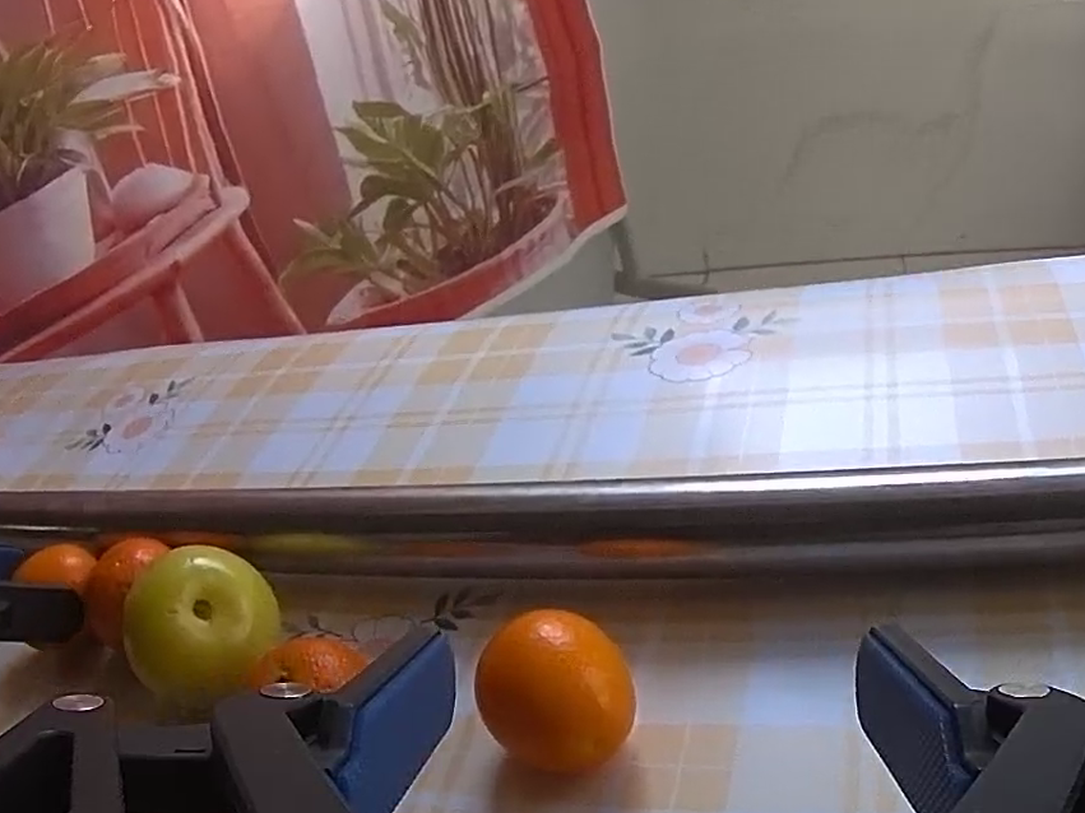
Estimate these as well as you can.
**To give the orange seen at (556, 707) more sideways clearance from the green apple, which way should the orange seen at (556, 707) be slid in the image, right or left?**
right

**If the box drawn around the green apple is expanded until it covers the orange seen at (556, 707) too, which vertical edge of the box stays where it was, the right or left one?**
left

